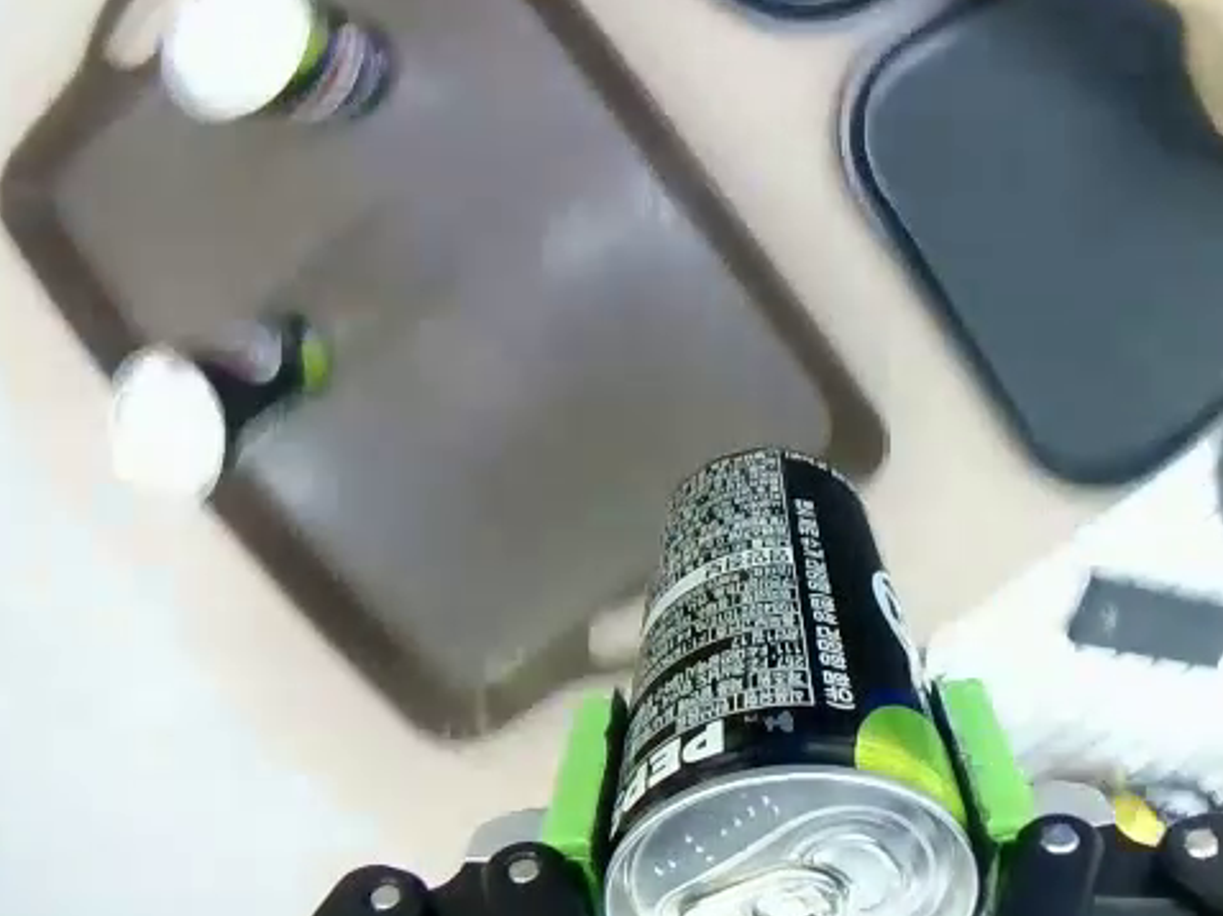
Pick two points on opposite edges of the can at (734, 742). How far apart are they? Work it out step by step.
Actual size ≈ 4.4 cm
Endpoints: (617, 778), (923, 686)
Apparent size = sqrt((923 - 617)^2 + (778 - 686)^2) = 320 px
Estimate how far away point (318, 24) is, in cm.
26.0
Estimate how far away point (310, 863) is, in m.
0.50
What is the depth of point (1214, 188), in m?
0.42
